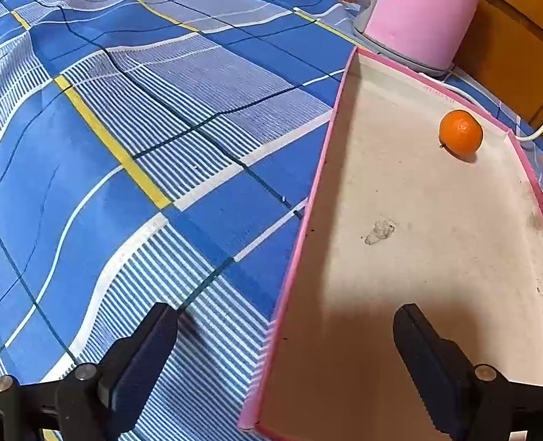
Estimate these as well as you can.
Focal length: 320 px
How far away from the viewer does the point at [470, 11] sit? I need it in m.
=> 0.270
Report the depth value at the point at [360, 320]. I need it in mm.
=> 128
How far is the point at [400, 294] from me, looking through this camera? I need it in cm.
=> 14.0
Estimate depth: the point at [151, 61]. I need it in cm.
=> 22.2
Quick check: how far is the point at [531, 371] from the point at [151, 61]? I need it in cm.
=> 34.9
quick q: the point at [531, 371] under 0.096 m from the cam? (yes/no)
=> No.
